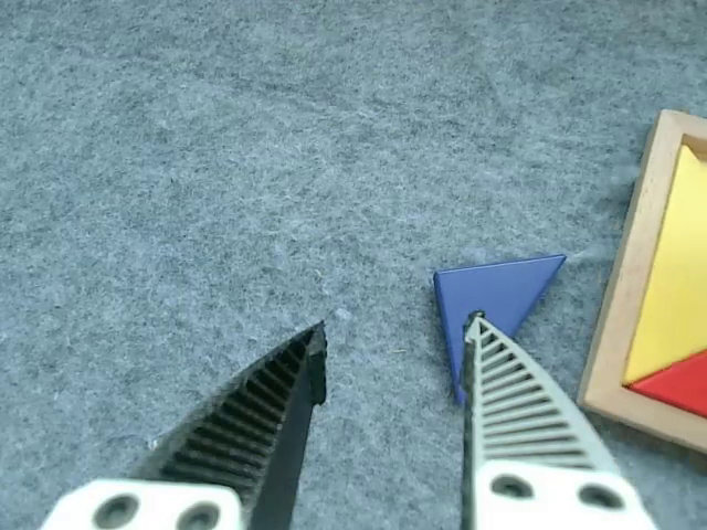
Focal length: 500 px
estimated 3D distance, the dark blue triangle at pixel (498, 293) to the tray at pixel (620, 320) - 4 cm.
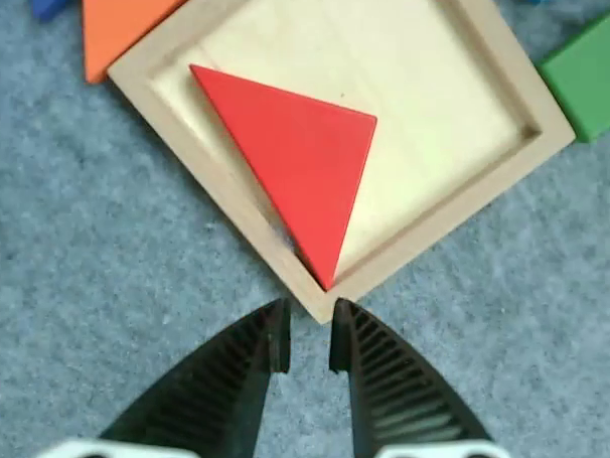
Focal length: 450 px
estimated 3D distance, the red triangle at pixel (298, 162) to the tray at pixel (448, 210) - 6 cm.
